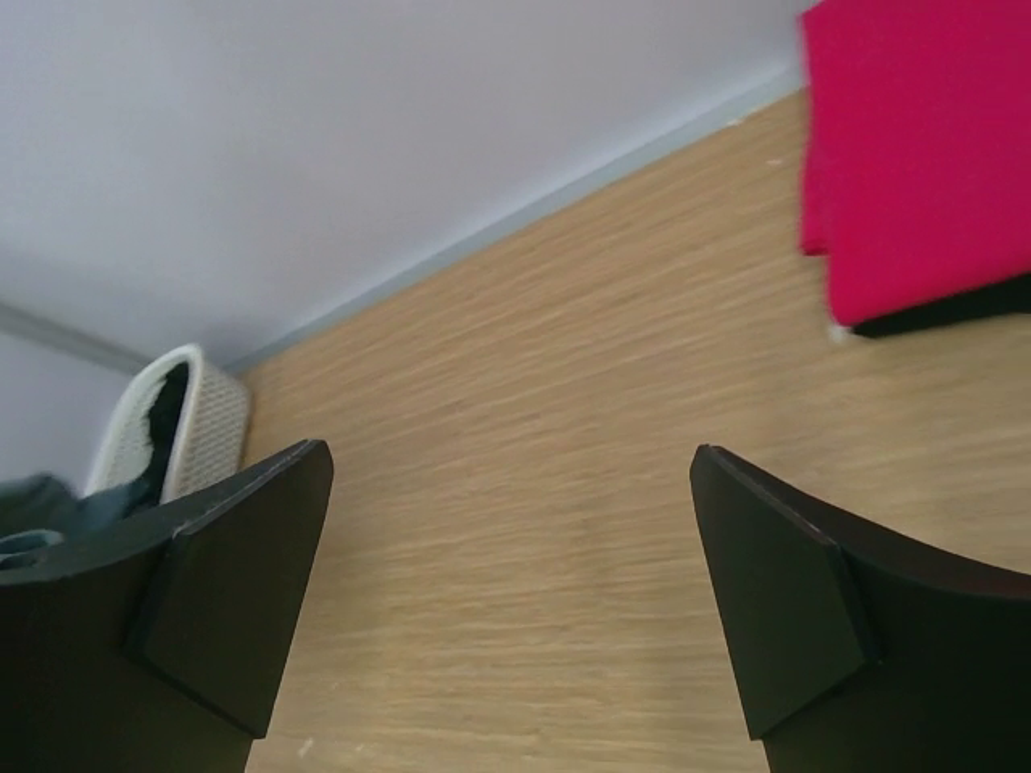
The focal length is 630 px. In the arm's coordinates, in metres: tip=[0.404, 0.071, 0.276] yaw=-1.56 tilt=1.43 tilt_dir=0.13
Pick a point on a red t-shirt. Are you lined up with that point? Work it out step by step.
Red t-shirt: pixel (920, 144)
Going straight down, the gripper lands at: (818, 612)
Gap right in the image ≈ 0.113 m
Gap up in the image ≈ 0.196 m
Image right, in the arm's axes = (cos(yaw), sin(yaw)) = (cos(-1.56), sin(-1.56)) = (0.011, -1.000)
Image up, in the arm's axes = (-sin(yaw), cos(yaw)) = (1.000, 0.011)
Move = gap right · image right + gap up · image up = 0.113 · (0.011, -1.000) + 0.196 · (1.000, 0.011) = (0.197, -0.111) m
New position = tip + move = (0.404, 0.071) + (0.197, -0.111) = (0.601, -0.040) m
Distance to move = √(0.197² + (-0.111)²) = 0.226 m
Lined up (within 0.02 m)? 0.226 ≥ 0.02, so no
